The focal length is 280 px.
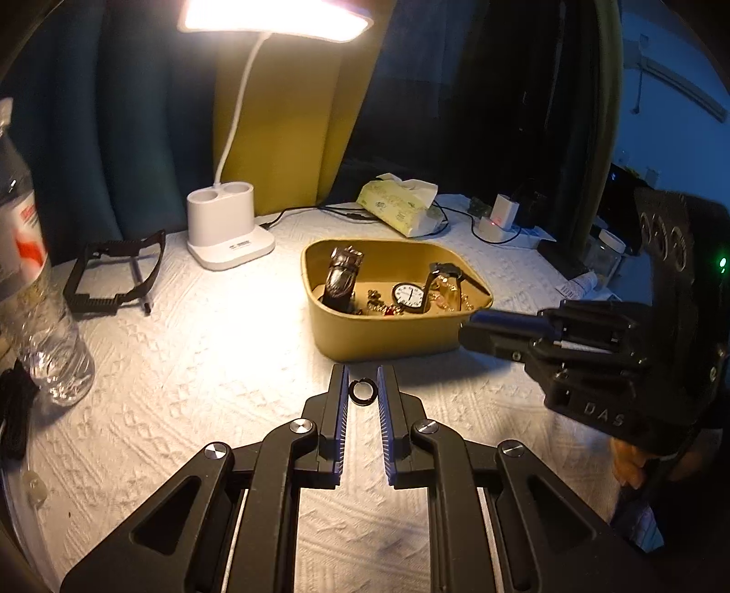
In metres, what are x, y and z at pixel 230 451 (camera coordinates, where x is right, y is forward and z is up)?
(-0.037, 0.065, -0.044)

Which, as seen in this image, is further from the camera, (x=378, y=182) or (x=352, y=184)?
(x=352, y=184)

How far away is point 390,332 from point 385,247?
0.377 feet

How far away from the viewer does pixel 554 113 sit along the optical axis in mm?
692

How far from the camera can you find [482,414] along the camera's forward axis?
19.8 cm

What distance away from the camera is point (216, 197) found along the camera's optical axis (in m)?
0.287

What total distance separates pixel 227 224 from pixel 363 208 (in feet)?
0.826

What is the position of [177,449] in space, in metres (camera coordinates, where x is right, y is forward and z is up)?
(-0.119, 0.132, -0.098)

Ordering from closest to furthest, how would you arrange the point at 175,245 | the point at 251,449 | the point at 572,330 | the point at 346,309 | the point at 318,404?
the point at 251,449
the point at 318,404
the point at 572,330
the point at 346,309
the point at 175,245

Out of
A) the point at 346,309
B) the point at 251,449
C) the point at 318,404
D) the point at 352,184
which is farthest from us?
the point at 352,184

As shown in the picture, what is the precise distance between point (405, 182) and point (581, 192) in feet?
2.653

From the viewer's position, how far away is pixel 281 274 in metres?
0.304

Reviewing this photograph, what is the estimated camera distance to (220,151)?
1.053 feet

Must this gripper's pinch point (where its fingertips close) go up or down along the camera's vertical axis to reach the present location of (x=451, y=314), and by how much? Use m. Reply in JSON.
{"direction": "up", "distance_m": 0.022}

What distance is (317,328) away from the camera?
21.0 centimetres

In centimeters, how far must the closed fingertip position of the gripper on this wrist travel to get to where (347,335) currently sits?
6.9

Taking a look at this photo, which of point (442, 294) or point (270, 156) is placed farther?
point (270, 156)

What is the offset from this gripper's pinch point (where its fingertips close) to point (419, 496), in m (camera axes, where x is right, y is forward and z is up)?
(0.037, 0.012, -0.091)

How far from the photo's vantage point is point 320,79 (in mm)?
296

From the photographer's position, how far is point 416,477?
0.215 feet

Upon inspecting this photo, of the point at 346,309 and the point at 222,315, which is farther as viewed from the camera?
the point at 222,315

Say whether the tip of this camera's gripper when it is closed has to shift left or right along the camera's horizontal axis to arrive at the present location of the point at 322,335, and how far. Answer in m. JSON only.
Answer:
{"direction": "left", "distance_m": 0.030}

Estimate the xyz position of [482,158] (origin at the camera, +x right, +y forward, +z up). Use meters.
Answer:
(0.390, 0.774, 0.451)

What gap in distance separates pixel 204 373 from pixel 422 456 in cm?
17.9

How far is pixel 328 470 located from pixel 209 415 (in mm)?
138

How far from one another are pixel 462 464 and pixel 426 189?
1.377ft

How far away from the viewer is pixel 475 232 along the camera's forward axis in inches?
19.65
